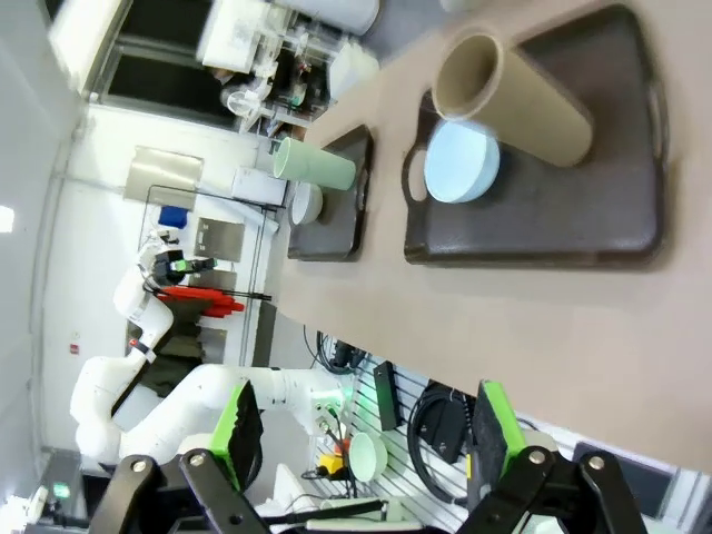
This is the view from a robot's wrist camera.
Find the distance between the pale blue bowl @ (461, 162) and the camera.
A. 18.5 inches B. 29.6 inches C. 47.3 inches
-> A
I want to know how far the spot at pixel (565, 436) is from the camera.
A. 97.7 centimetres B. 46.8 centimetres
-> B
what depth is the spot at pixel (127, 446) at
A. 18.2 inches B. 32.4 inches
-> B
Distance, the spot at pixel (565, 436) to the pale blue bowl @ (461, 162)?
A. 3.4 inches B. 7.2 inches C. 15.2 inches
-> C
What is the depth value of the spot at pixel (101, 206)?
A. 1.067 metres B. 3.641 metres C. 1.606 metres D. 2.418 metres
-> B
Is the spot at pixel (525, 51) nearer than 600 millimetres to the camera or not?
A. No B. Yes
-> B
